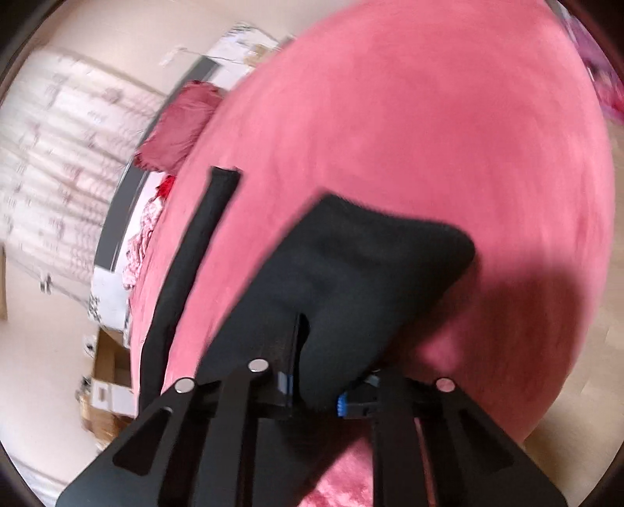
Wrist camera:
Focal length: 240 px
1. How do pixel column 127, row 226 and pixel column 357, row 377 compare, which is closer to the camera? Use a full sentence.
The nearer to the camera, of pixel column 127, row 226 and pixel column 357, row 377, is pixel column 357, row 377.
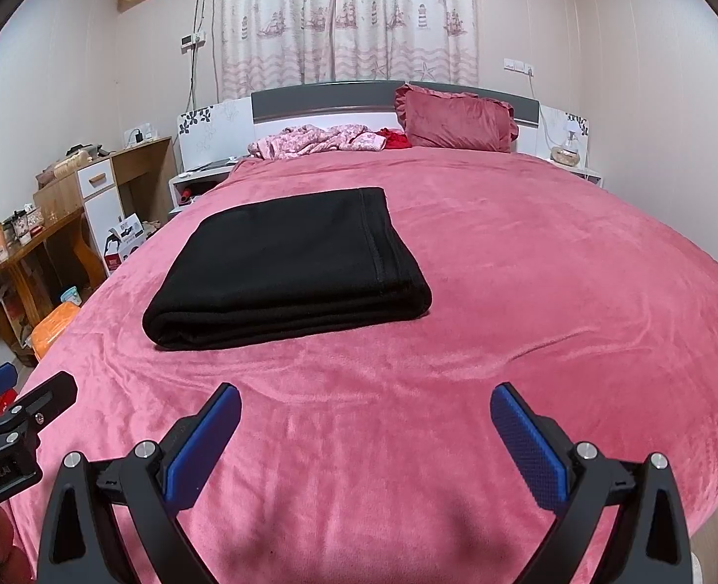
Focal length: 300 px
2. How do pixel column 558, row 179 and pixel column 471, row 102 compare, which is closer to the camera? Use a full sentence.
The nearer to the camera, of pixel column 558, row 179 and pixel column 471, row 102, is pixel column 558, row 179.
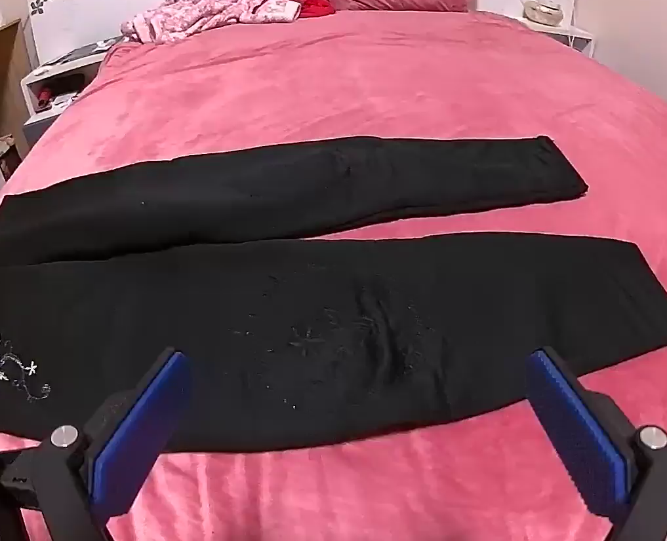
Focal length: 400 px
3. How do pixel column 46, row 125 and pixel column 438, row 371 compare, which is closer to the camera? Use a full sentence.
The nearer to the camera, of pixel column 46, row 125 and pixel column 438, row 371, is pixel column 438, row 371.
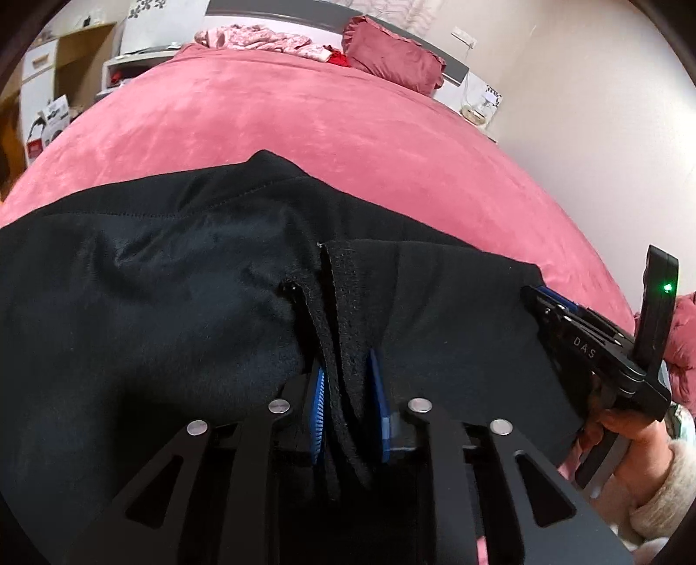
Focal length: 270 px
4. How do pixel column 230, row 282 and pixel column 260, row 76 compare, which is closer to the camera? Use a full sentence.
The nearer to the camera, of pixel column 230, row 282 and pixel column 260, row 76, is pixel column 230, row 282.
